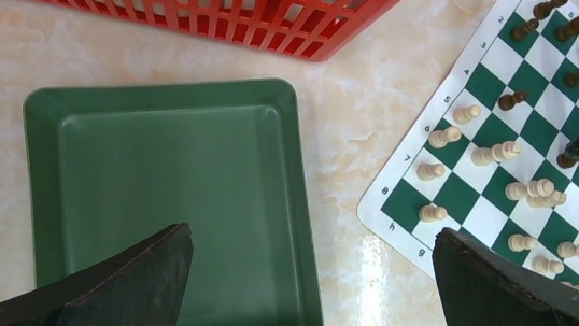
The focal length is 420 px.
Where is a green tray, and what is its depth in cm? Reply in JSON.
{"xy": [130, 161], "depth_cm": 33.6}
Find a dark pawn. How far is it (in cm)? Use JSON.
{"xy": [544, 9], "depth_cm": 42.8}
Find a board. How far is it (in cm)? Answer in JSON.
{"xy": [496, 66], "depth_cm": 42.1}
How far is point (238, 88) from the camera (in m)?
0.323
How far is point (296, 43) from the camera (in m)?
0.337
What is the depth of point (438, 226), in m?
0.389
